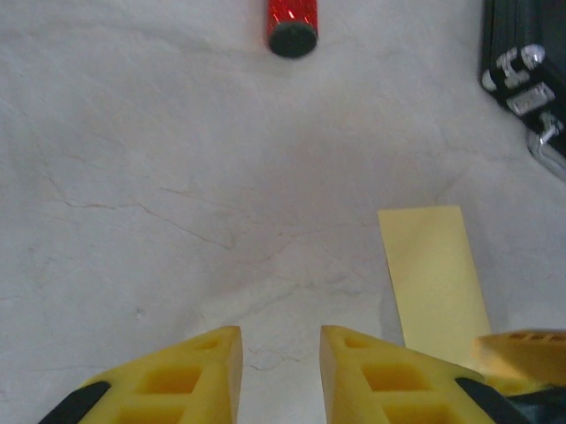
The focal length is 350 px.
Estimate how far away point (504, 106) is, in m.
0.42
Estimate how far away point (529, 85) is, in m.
0.39
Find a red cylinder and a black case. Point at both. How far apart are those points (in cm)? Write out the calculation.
Red cylinder: pixel (292, 21), depth ≈ 24.8 cm
Black case: pixel (526, 71), depth ≈ 37.7 cm
Gap across the image ≈ 26.4 cm
Depth gap = 37.7 - 24.8 = 12.9 cm
Distance = sqrt(gap across the image^2 + depth gap^2) = sqrt(26.4^2 + 12.9^2) = 29.4 cm
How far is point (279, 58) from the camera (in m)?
0.28
